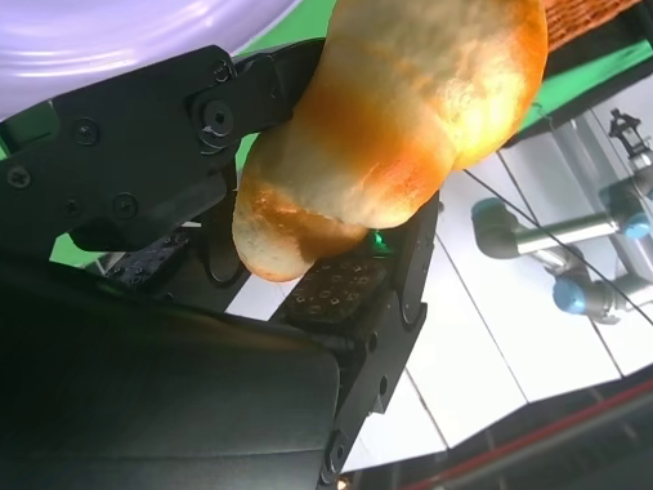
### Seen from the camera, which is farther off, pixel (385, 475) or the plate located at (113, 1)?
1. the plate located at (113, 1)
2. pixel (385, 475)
2

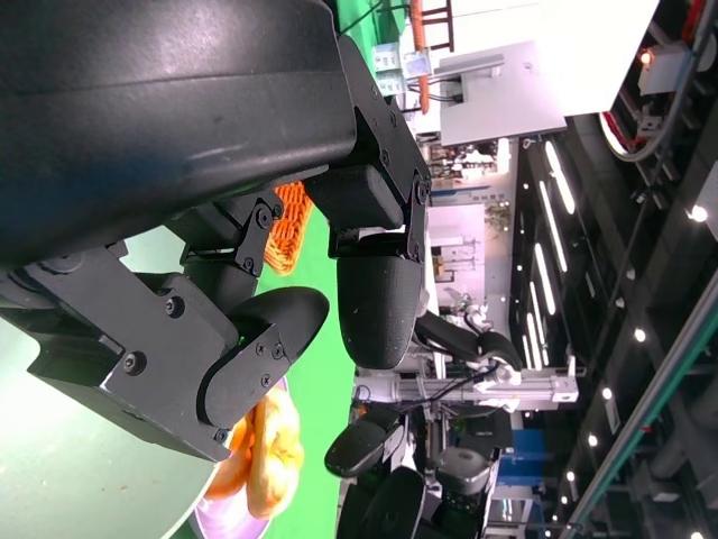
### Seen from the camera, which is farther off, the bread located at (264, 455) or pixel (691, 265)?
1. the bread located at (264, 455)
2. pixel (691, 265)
2

